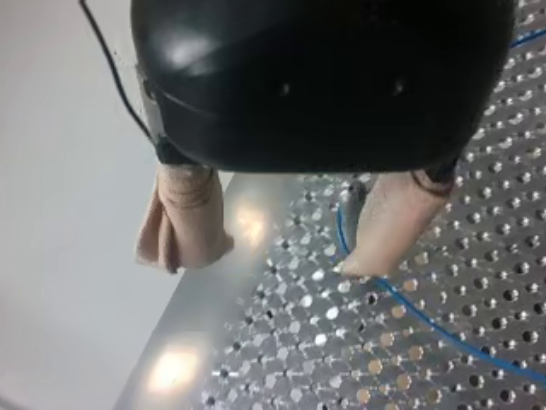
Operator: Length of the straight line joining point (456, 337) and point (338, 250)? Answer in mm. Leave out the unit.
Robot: 96
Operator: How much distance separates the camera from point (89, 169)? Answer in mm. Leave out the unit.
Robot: 442
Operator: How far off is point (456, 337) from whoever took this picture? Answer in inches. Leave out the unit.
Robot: 13
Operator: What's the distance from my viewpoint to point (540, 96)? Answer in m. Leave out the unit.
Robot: 0.38
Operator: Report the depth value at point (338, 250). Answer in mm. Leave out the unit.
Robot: 371
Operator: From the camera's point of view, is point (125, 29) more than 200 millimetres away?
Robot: yes
